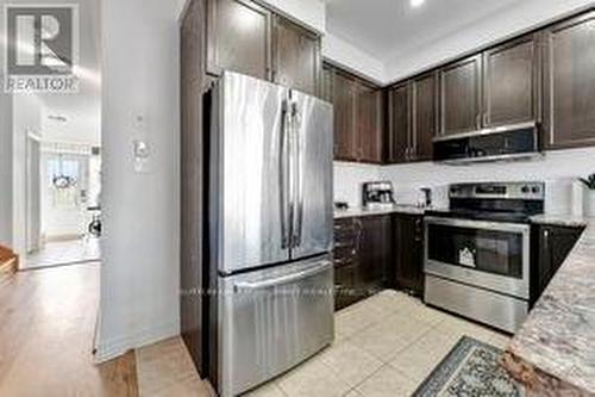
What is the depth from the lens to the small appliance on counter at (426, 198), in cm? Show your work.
Edge pixels: (425, 186), (426, 208)
True size parallel to the image plane: about 26.3 cm
Apparent size = sqrt((426 - 425)^2 + (208 - 186)^2) = 22 px
Focal length: about 310 px
Depth = focal length * true size / apparent size = 310 * 26.3 / 22 = 370.6 cm
